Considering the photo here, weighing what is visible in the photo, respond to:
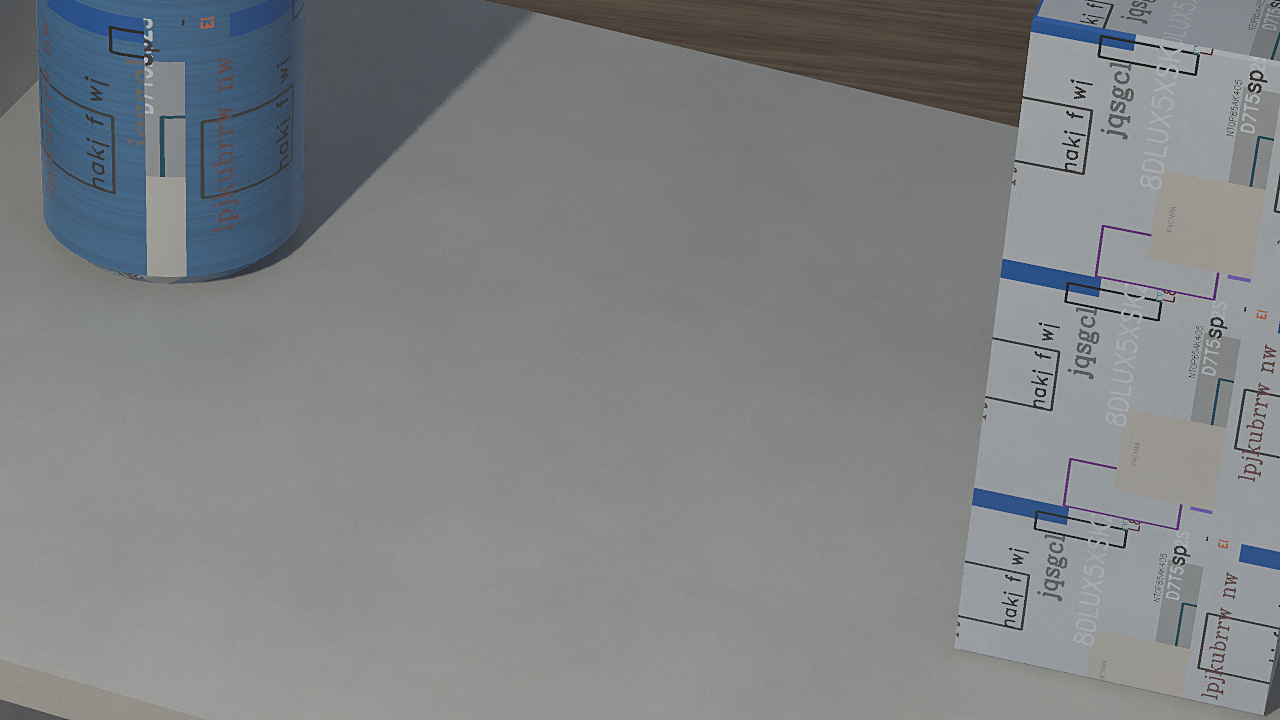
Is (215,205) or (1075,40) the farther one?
(215,205)

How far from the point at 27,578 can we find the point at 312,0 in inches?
10.56

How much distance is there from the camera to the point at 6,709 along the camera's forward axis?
120.8cm

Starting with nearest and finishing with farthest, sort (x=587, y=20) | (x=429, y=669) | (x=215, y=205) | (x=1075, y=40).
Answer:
1. (x=1075, y=40)
2. (x=429, y=669)
3. (x=215, y=205)
4. (x=587, y=20)

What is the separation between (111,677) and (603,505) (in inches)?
5.04

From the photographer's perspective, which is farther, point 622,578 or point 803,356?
point 803,356

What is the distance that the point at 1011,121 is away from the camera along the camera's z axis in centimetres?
315.9

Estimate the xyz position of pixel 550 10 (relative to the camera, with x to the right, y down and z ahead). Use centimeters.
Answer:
(-6.9, -27.0, 325.7)

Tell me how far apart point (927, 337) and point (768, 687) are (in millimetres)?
146

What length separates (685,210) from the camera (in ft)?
3.56

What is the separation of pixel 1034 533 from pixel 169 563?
7.69 inches

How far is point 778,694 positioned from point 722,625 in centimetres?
2.6

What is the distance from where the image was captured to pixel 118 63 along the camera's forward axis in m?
1.00

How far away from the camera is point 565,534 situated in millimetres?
970

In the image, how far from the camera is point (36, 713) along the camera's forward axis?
1.23m

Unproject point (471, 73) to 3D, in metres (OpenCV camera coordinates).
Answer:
(-0.045, -0.077, 1.137)

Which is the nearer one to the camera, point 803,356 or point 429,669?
point 429,669

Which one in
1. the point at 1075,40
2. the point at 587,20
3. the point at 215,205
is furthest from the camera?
the point at 587,20

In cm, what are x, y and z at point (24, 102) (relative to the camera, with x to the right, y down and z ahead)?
(-16.2, -6.8, 111.2)

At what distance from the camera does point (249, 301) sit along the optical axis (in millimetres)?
1041

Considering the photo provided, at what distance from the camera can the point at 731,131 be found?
1.12 metres

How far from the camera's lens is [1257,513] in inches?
35.43

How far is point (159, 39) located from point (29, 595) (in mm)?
143
